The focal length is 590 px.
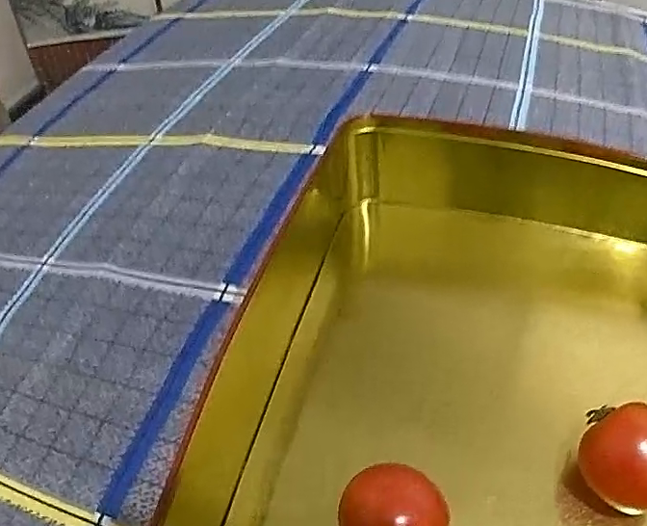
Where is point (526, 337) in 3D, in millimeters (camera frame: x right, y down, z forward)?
(77, 27, 215)

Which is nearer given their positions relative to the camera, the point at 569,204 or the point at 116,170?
the point at 569,204

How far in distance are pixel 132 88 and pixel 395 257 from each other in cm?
27.1

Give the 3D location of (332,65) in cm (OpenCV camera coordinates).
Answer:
(0.6, -13.9, 40.0)

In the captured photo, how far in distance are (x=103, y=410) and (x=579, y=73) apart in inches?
14.62

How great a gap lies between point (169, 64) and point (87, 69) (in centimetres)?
8.2

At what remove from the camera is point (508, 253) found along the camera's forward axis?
0.247m

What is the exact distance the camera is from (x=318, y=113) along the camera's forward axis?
1.147 ft

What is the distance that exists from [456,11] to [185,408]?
1.371ft

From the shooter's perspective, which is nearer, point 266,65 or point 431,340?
point 431,340

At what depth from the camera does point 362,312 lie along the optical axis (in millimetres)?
230

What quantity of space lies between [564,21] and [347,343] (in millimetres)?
401

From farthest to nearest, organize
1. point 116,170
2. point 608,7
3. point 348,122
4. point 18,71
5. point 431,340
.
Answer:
point 18,71 > point 608,7 > point 116,170 > point 348,122 > point 431,340

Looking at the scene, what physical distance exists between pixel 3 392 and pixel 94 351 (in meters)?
0.045

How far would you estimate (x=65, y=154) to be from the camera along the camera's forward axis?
0.354m

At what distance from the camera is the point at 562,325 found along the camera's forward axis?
21.8 cm

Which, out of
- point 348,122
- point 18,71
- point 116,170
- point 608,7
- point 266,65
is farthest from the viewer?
point 18,71

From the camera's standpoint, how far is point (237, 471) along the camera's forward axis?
0.179 m

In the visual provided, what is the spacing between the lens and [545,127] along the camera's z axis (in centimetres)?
32.7

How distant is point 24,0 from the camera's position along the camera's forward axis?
1402 mm

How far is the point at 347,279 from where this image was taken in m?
0.242

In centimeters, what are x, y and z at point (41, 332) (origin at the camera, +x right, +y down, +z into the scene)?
(-12.6, 2.7, 24.2)

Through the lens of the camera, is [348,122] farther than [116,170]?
No
